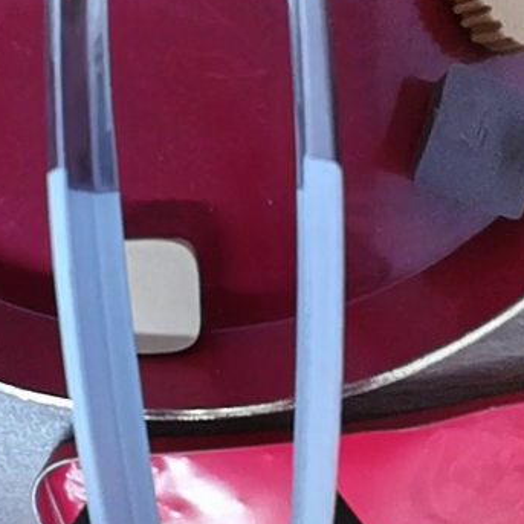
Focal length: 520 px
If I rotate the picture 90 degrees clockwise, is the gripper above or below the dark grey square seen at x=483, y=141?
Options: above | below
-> above
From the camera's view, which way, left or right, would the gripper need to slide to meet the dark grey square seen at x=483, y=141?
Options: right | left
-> right
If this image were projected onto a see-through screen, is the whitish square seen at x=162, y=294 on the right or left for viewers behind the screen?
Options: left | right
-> right
